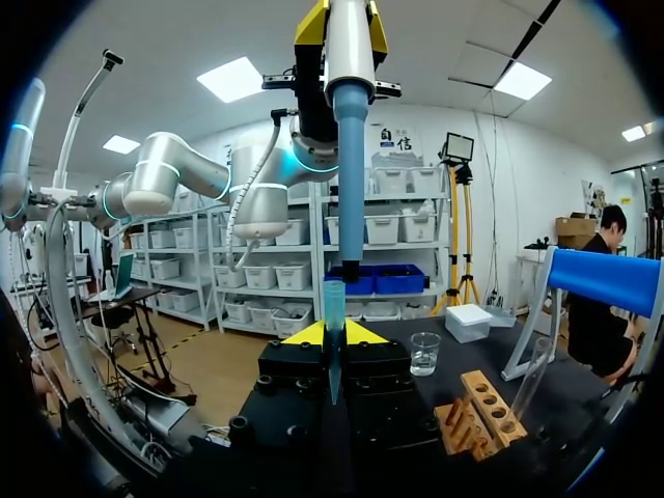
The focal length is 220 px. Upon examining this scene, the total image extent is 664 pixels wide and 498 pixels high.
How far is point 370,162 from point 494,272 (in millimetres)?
1980

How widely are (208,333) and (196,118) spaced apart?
8.860 feet

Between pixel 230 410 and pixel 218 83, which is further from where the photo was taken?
pixel 218 83

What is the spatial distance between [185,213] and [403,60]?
2.798m

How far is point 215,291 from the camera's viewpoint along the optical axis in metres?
2.074

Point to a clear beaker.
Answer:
[424, 352]

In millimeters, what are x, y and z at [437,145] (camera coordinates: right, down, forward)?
(1182, -1136, 2195)

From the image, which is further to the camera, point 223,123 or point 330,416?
point 223,123

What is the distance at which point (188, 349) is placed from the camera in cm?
160.5

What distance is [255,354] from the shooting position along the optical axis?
1709 mm

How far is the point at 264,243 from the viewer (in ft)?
6.669

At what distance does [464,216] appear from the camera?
2.154 metres

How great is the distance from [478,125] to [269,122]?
2.762 m

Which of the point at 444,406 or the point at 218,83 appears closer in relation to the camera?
the point at 444,406

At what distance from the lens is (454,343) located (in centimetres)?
47.9

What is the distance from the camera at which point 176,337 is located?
1.784 m

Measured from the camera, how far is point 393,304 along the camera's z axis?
6.777 ft

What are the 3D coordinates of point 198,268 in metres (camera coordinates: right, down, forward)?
(-1.516, 0.281, 2.056)
